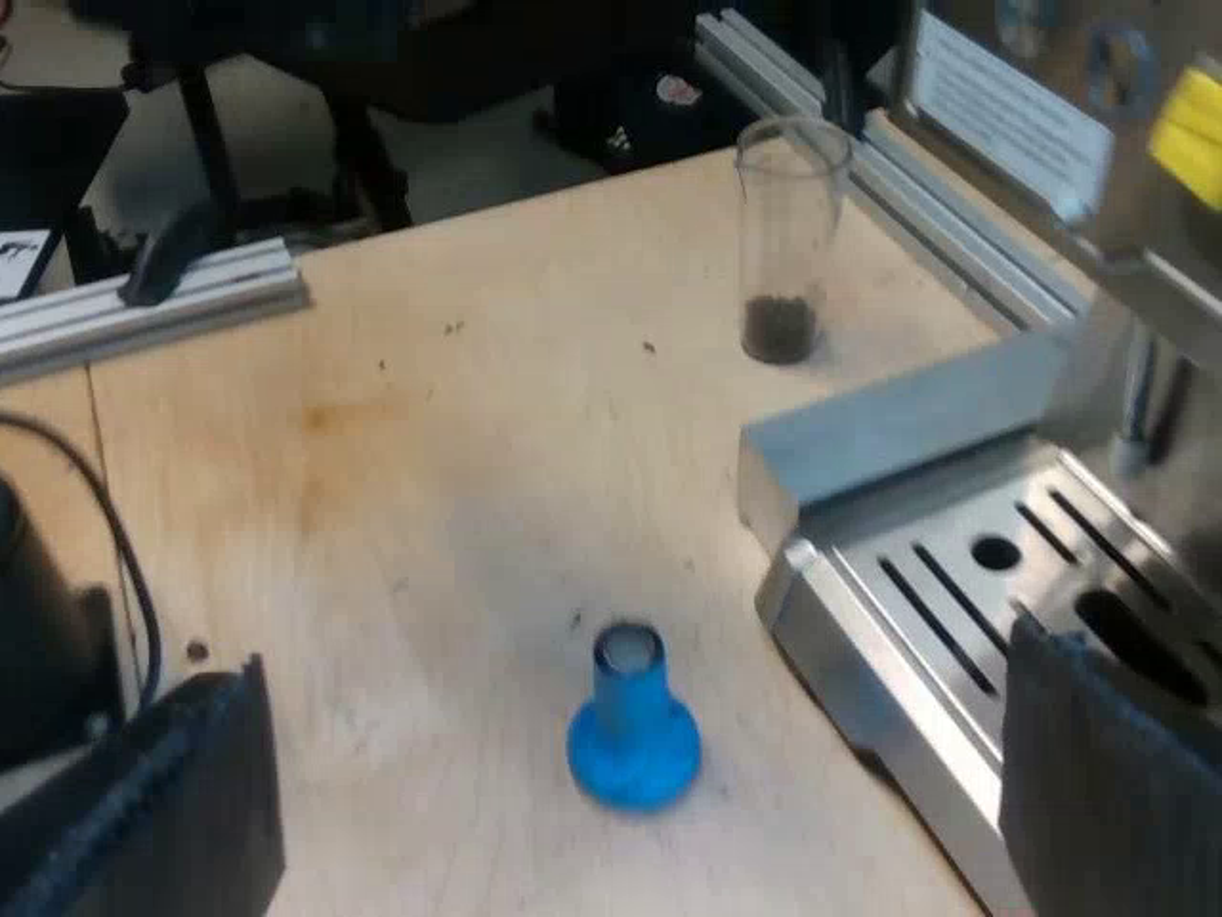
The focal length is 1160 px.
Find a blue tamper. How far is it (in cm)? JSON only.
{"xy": [634, 726], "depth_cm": 40.6}
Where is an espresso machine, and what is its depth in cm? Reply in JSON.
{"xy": [1070, 172], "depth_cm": 26.7}
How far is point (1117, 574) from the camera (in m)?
0.43
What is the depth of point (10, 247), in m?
1.08
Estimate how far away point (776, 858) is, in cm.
41.2
